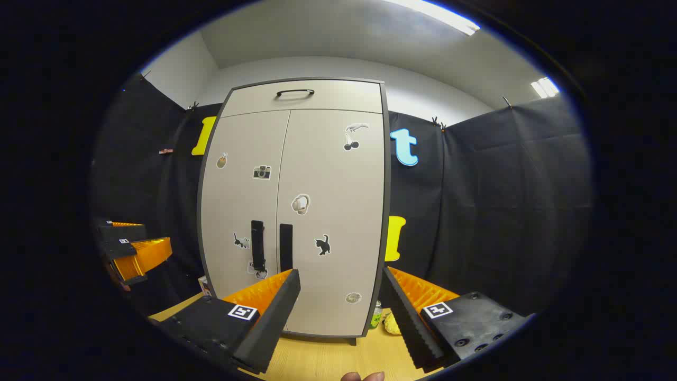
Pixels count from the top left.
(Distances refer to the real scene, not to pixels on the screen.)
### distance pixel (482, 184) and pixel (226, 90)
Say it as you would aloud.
Ninety inches.

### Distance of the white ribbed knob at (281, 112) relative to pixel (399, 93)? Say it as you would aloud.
No white ribbed knob in this image.

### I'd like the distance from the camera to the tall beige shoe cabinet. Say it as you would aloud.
Fifteen inches.

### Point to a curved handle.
(295, 90)

